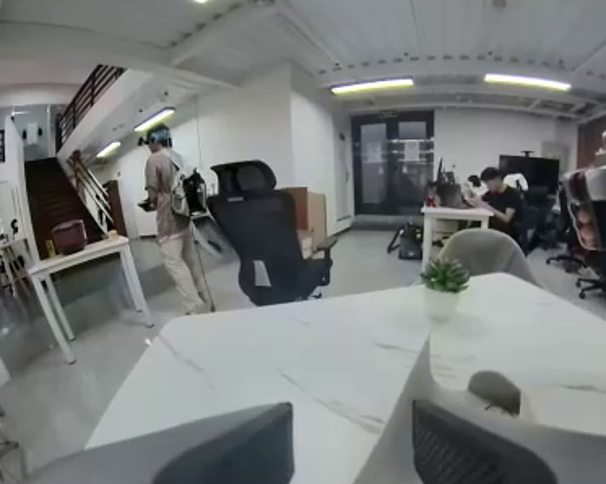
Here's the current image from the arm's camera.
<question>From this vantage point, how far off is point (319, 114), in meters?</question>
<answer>~4.243 meters</answer>
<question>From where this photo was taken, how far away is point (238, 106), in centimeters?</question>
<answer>~388.7 centimeters</answer>
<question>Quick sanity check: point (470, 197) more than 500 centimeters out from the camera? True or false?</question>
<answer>false</answer>
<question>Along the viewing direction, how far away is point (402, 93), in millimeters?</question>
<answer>~3974 millimeters</answer>
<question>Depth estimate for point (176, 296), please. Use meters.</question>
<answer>~2.677 meters</answer>
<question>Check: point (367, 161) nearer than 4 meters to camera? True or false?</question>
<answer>false</answer>
